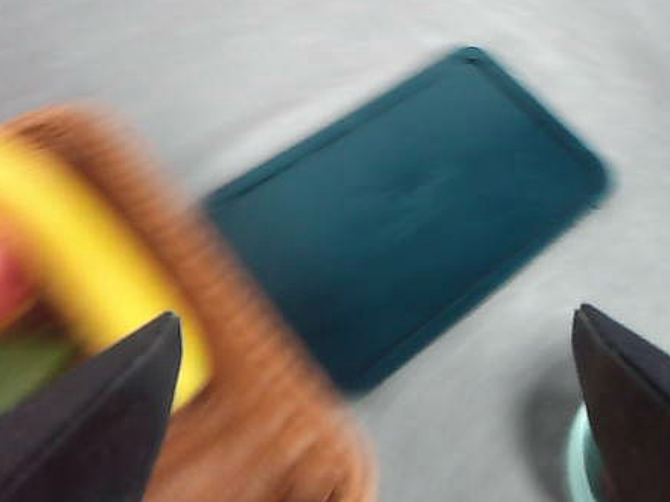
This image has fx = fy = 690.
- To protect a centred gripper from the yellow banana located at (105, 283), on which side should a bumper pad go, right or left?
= left
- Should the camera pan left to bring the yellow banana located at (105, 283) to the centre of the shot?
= yes
